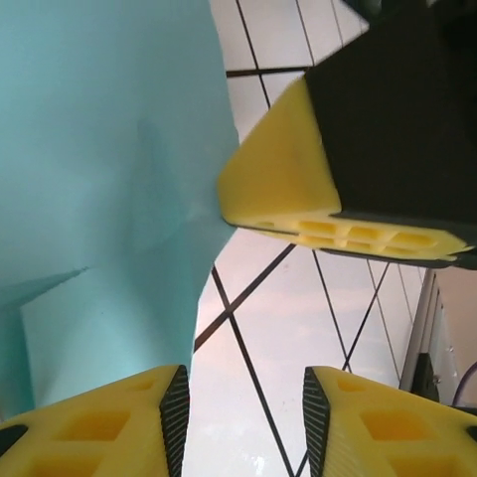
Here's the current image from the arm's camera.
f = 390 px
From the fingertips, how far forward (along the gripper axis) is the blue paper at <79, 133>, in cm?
The blue paper at <79, 133> is 5.7 centimetres ahead.
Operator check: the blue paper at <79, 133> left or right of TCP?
Pretty sure it's left.
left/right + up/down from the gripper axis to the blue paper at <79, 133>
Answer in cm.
You'd move 5.2 centimetres left and 4.8 centimetres up.
